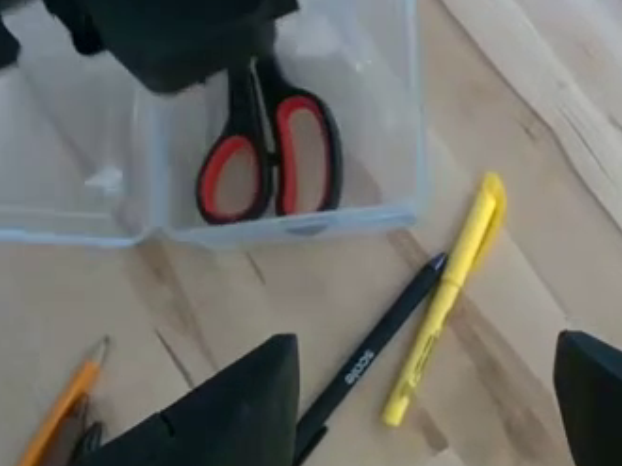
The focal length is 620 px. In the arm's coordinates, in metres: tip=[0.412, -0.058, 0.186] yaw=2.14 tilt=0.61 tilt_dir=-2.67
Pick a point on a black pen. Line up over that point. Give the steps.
Black pen: at (362, 365)
Spot straight below the gripper: (377, 399)
Error right in the image ~ -0.008 m
Error up in the image ~ 0.016 m
Image right, in the arm's axes = (cos(yaw), sin(yaw)) = (cos(2.14), sin(2.14)) = (-0.539, 0.842)
Image up, in the arm's axes = (-sin(yaw), cos(yaw)) = (-0.842, -0.539)
Move = error right * image right + error up * image up = -0.008 * (-0.539, 0.842) + 0.016 * (-0.842, -0.539) = (-0.009, -0.015) m
New position = tip + move = (0.412, -0.058) + (-0.009, -0.015) = (0.403, -0.073) m
Length of the move = sqrt((-0.009)**2 + (-0.015)**2) = 0.017 m
Already lined up (within 0.02 m)? 0.017 < 0.02, so yes
